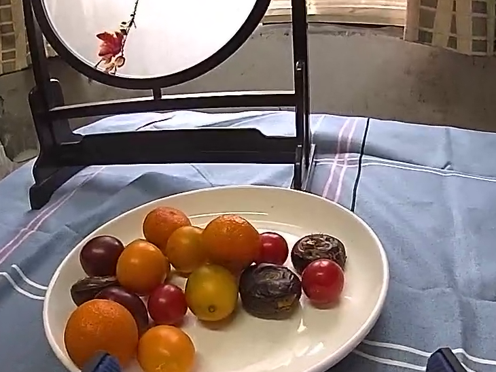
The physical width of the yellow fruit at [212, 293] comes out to 36 mm.
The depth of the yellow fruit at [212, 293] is 271 mm.
